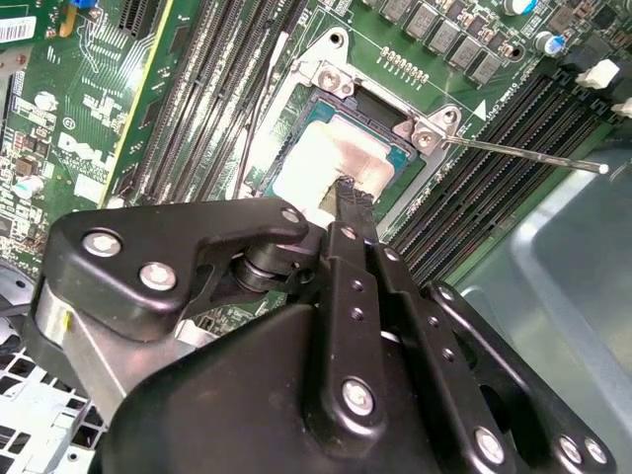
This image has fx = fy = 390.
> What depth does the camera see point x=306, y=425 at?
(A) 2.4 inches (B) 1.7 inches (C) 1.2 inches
A
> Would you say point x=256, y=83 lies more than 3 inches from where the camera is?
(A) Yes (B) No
A
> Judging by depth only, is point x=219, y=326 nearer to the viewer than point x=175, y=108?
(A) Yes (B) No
B
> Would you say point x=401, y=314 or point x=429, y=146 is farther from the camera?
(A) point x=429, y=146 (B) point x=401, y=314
A
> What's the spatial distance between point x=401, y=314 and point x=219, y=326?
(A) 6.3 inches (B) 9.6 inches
A
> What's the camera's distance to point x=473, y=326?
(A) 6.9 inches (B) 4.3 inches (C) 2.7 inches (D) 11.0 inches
B
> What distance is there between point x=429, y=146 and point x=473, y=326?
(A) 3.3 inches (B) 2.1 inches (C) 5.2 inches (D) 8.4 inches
A
